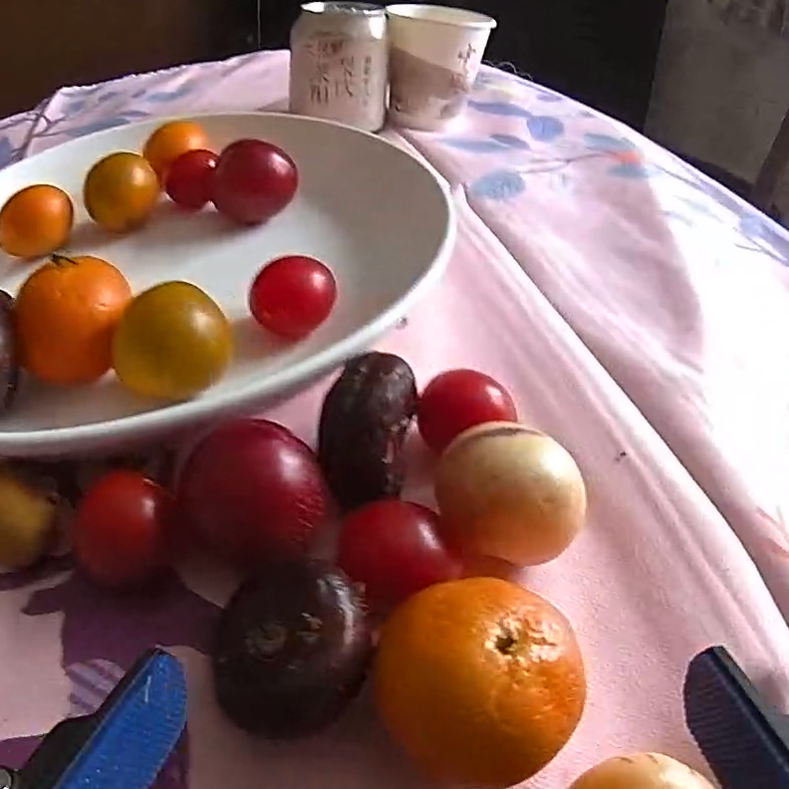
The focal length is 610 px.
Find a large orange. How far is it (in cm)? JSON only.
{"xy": [478, 675], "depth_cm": 11.1}
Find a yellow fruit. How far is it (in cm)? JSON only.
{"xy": [173, 334], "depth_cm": 15.9}
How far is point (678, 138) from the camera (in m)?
1.30
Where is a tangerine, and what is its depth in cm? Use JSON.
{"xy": [69, 307], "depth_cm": 15.9}
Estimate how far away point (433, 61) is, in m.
0.32
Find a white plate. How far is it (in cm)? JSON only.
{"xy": [373, 212], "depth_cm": 25.6}
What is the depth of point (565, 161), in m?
0.35
